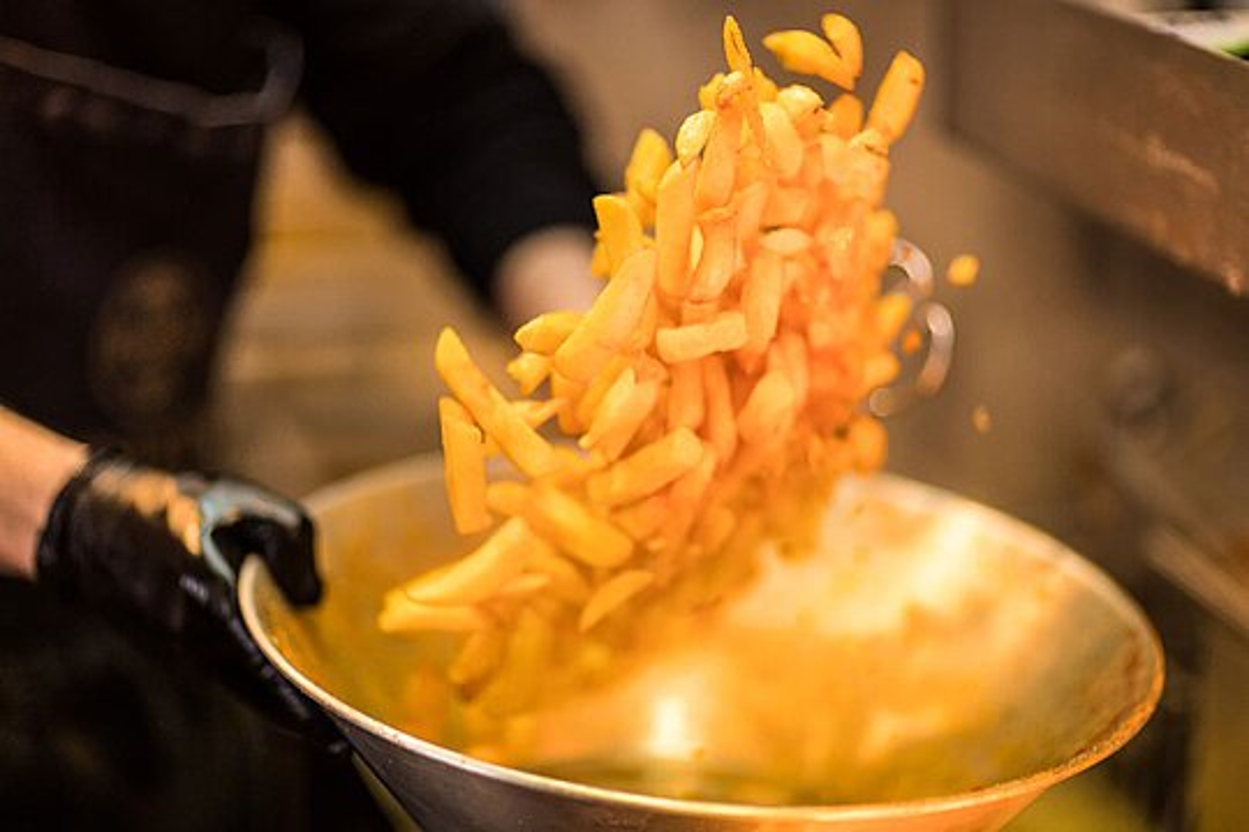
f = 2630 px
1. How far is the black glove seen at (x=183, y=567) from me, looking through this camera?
The camera is 117.9 centimeters from the black glove seen at (x=183, y=567).
